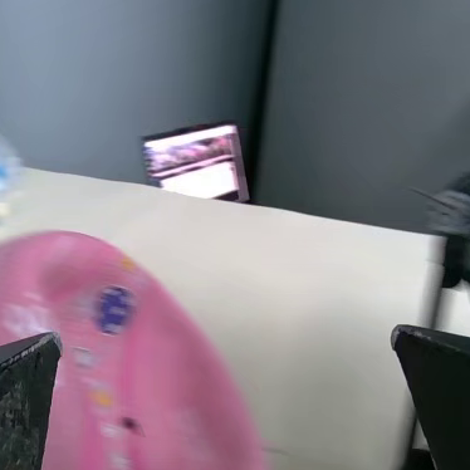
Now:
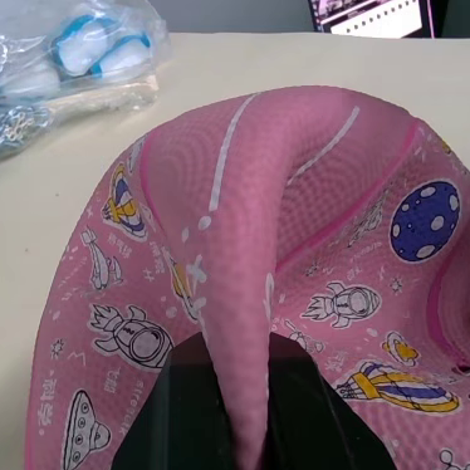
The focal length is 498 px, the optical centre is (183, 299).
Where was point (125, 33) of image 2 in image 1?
out of view
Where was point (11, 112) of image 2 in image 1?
out of view
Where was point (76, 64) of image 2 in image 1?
out of view
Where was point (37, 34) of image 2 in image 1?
out of view
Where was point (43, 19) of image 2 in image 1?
out of view
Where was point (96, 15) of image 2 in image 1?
out of view
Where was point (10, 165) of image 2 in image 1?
out of view
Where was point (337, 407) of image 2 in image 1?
on the gripper
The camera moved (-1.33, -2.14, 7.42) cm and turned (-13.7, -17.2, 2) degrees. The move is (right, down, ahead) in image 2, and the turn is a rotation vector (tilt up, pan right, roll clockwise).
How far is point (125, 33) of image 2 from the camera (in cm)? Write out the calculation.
Same point in image 1: out of view, so can't triangulate
Depth ≈ 56.9 cm
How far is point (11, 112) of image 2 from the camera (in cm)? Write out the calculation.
Same point in image 1: out of view, so can't triangulate
Depth ≈ 48.4 cm
